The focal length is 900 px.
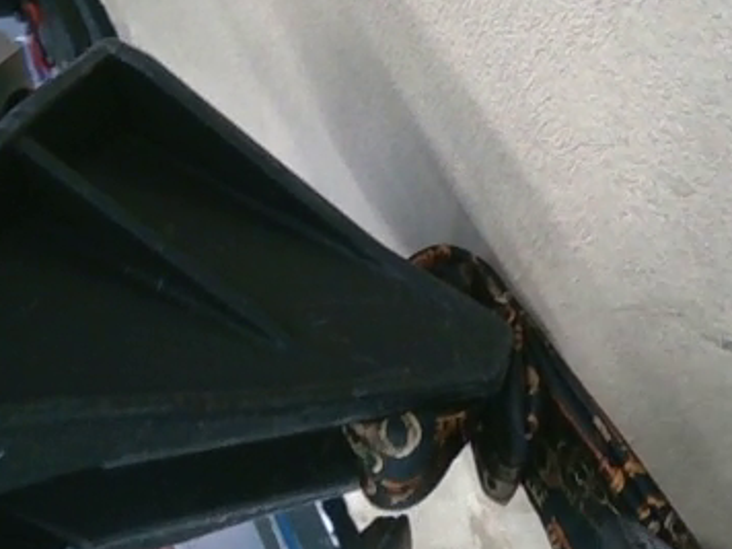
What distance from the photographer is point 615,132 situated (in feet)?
0.401

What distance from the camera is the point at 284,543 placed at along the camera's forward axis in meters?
0.393

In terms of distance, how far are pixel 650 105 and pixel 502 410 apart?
0.211 ft

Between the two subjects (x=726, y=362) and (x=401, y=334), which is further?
(x=401, y=334)

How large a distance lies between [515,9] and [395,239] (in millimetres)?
78

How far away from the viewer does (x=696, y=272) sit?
0.115 metres

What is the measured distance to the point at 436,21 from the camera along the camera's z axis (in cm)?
15.9

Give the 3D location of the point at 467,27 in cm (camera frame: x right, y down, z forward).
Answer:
(1.7, -4.1, 15.0)

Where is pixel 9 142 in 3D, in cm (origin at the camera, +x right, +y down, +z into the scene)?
(-4.8, -1.8, 13.3)

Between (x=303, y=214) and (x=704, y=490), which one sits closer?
(x=704, y=490)

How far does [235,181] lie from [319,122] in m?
0.081

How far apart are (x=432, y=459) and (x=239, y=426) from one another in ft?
0.119

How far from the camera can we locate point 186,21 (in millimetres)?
308

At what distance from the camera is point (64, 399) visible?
0.401 ft

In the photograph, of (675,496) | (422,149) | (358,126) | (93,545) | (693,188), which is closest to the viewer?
(693,188)

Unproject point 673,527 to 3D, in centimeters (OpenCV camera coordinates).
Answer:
(4.9, 4.0, 13.5)

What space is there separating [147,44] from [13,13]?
177 millimetres

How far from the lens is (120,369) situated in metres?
0.131

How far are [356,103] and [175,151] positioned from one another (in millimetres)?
61

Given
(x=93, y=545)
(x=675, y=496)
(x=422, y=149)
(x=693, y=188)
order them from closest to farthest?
(x=693, y=188)
(x=675, y=496)
(x=93, y=545)
(x=422, y=149)

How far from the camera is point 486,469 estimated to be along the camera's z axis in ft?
0.542

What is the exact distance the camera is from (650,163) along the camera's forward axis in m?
0.117

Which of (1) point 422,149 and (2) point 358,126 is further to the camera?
(2) point 358,126
